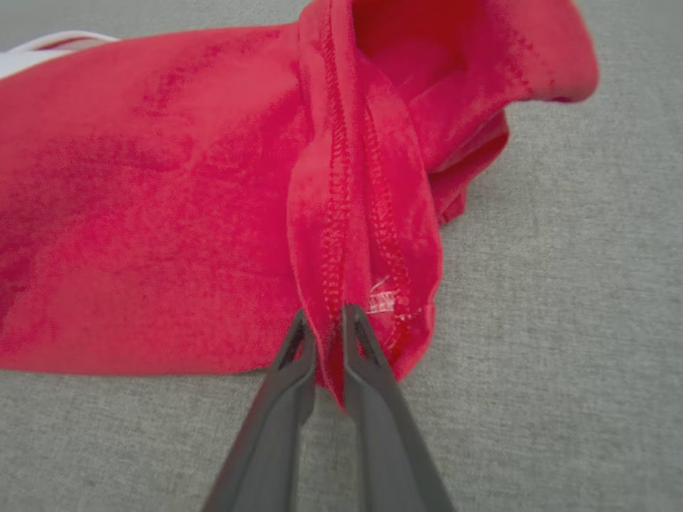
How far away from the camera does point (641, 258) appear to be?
5.10 inches

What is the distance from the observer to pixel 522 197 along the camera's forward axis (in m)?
0.145

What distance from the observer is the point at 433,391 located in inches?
4.40

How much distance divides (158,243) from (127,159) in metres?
0.027

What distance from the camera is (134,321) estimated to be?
0.360 ft

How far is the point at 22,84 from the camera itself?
0.102 meters

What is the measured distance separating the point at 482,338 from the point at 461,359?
1.0 centimetres

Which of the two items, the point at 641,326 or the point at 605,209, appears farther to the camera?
the point at 605,209

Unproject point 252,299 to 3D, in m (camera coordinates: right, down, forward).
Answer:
(-0.028, 0.014, 0.112)

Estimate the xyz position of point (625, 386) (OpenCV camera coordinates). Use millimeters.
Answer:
(87, 40, 110)

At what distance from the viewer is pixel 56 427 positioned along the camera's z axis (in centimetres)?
11.1

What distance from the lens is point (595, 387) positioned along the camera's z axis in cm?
11.0

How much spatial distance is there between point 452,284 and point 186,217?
93 millimetres

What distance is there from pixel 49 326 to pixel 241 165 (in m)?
0.083

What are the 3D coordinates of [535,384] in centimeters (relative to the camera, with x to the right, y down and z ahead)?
(6.0, 4.0, 11.1)

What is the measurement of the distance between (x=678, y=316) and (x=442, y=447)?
92mm

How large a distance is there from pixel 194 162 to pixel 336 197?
0.048 meters

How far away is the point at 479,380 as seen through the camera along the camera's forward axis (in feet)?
0.369

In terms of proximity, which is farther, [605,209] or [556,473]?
[605,209]

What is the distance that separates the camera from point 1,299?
0.353 feet
